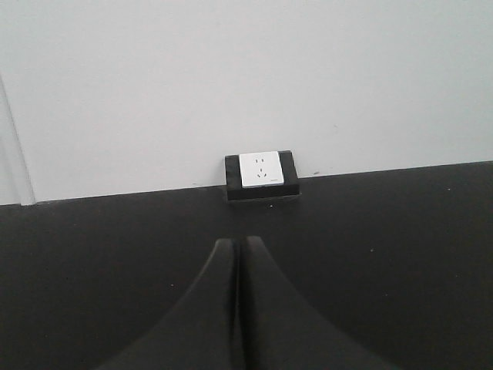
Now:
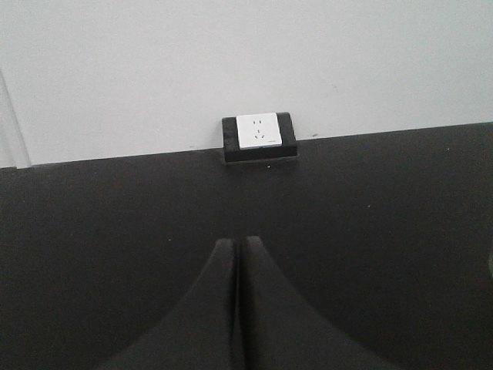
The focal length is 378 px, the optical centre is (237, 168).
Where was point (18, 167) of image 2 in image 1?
[22, 204]
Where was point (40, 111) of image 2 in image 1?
[47, 149]
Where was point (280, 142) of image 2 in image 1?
[282, 181]
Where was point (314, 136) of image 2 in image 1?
[316, 173]
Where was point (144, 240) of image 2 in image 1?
[143, 282]
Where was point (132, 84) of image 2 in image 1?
[137, 123]
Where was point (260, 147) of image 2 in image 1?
[262, 186]
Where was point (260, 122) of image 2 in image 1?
[263, 160]
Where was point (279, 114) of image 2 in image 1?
[281, 152]
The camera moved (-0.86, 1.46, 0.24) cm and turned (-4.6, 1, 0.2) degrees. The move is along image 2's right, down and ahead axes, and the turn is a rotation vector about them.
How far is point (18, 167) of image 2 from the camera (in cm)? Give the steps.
In image 1: (22, 204)
Lens distortion: small
Corrected for the turn = (22, 204) rotated by (4.6, -1, -0.2) degrees = (14, 175)
Disparity in y = 175 − 167 = 8 px, too small to triangulate
Depth by eye ≈ 82.1 cm
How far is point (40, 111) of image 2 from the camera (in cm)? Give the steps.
In image 1: (47, 149)
Lens distortion: small
Corrected for the turn = (47, 149) rotated by (4.6, -1, -0.2) degrees = (37, 119)
Disparity in y = 119 − 111 = 8 px, too small to triangulate
Depth by eye ≈ 78.8 cm
